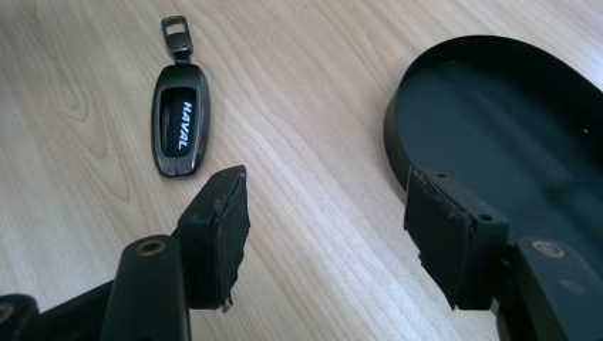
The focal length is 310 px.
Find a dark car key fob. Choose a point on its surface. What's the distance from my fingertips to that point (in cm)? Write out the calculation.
Where the fingertips would meet: at (325, 188), depth ~ 11.2 cm
Dark car key fob: at (181, 98), depth ~ 22.6 cm
Forward = object depth - fingertip depth = 22.6 - 11.2 = 11.4 cm
Right of the fingertips ~ -9.6 cm
Down from the fingertips ~ -5.9 cm
Straight-line distance = sqrt(forward**2 + right**2 + down**2) = sqrt(11.4**2 + (-9.6)**2 + (-5.9)**2) = 16.0 cm
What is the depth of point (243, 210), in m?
0.09
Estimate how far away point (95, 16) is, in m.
0.27
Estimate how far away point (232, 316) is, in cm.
19.2
